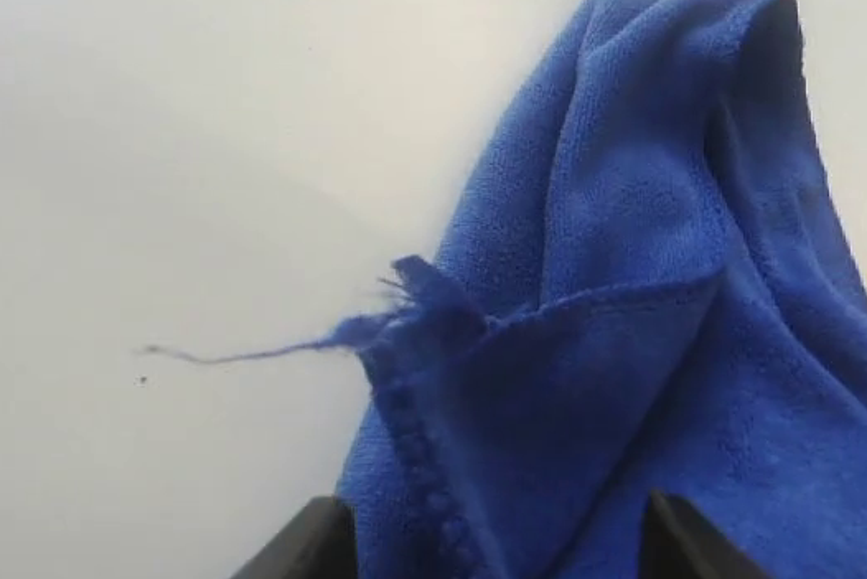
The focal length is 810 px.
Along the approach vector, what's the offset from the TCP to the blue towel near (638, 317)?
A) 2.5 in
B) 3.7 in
A

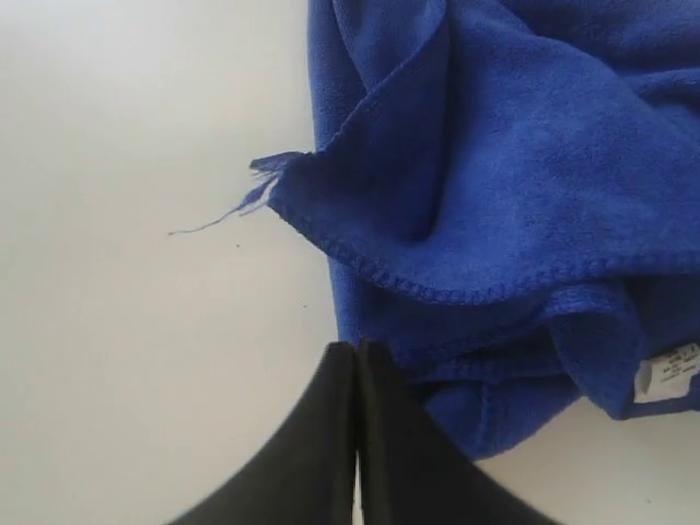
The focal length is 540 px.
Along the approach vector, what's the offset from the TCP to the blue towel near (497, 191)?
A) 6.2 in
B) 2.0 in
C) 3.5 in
C

